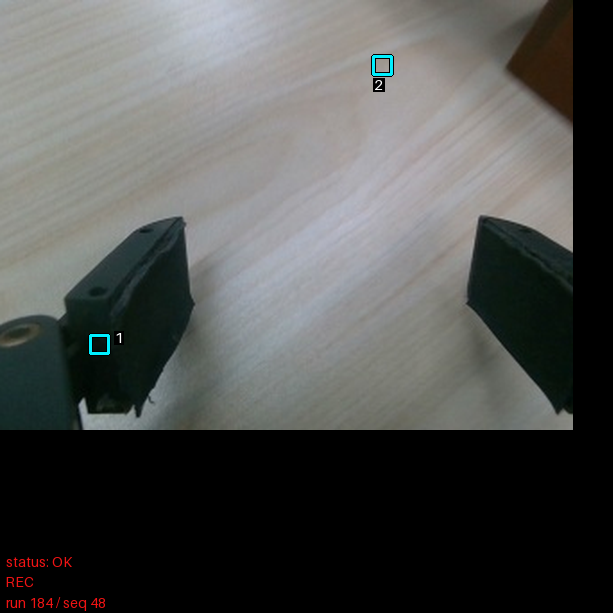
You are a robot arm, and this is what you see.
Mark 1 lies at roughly 6.1 cm from the camera.
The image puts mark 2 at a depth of 15.0 cm.
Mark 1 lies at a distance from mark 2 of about 13.6 cm.
